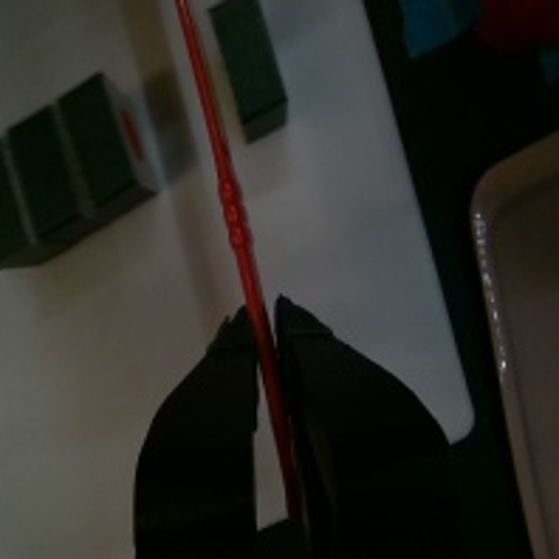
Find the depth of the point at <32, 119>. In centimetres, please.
17.3 cm from the camera.
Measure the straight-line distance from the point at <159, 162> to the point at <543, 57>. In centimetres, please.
I get 18.4 cm.
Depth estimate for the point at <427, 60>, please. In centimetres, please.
21.2 cm from the camera.
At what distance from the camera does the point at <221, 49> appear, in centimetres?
17.0 cm or so.
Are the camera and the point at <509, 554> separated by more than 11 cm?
yep
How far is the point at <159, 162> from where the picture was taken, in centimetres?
Maybe 21.0 cm.
